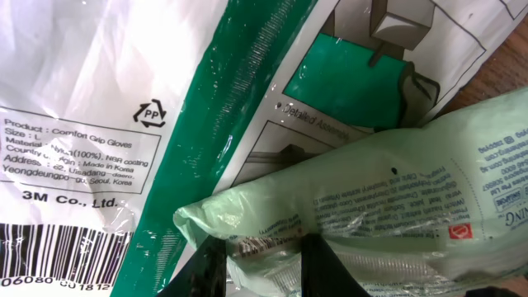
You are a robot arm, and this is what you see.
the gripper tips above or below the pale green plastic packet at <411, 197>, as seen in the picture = below
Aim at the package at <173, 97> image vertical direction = up
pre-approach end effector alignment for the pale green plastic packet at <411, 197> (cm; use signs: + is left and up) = (-4.6, +2.3)
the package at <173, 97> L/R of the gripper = left
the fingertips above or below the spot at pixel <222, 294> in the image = above
